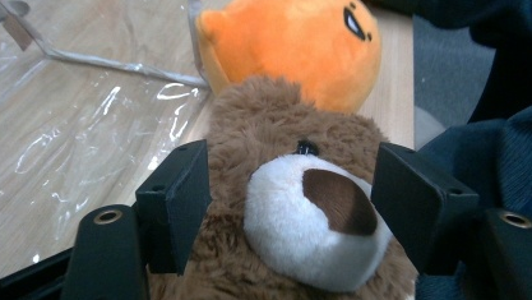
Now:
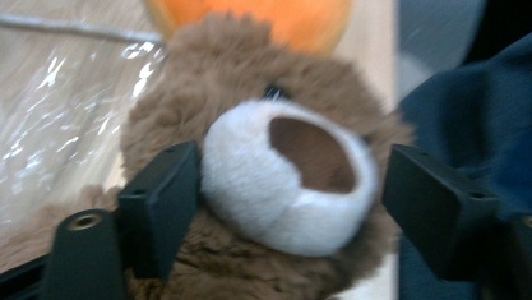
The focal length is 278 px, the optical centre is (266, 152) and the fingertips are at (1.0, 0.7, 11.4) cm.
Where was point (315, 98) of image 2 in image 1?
[340, 153]
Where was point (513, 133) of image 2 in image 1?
[529, 192]
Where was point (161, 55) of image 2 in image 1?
[201, 96]
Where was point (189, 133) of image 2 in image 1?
[234, 178]
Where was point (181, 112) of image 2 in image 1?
[227, 161]
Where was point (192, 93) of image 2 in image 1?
[236, 146]
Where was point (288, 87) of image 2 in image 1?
[317, 143]
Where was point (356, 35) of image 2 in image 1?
[379, 89]
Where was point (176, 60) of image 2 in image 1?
[221, 114]
